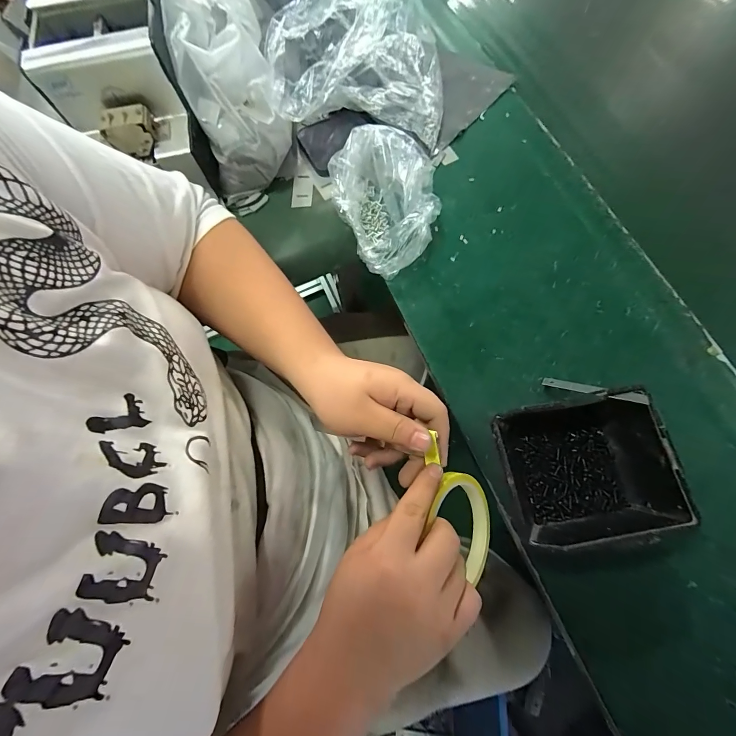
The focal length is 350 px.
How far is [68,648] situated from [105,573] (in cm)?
2.8

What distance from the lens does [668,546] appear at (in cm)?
33.6

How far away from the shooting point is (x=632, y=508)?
1.071 feet

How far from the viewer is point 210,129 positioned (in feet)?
1.272

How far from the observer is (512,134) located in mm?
477

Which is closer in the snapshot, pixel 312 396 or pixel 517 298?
pixel 312 396

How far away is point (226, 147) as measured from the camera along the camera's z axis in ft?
1.292

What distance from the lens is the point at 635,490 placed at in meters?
0.331

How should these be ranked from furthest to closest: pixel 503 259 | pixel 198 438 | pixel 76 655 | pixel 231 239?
pixel 503 259
pixel 231 239
pixel 198 438
pixel 76 655

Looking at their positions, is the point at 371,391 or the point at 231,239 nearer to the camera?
the point at 371,391

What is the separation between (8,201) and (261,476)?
240 millimetres

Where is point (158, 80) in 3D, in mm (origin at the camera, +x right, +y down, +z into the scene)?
(-212, -291, 359)

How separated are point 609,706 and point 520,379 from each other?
0.285 meters

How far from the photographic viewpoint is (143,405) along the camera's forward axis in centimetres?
21.7

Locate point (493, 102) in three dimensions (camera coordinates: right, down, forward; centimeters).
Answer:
(17.2, -36.6, 48.8)

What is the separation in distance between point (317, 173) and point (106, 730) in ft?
1.665

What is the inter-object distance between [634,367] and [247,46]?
53.6 cm

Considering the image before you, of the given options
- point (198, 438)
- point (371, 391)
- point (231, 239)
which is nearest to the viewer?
point (198, 438)

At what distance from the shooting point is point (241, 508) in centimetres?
27.4

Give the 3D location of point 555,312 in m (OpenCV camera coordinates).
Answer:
(0.211, -0.062, 0.398)

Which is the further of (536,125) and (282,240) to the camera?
(536,125)

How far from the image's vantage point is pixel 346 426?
27.4cm

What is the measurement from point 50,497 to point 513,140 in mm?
585
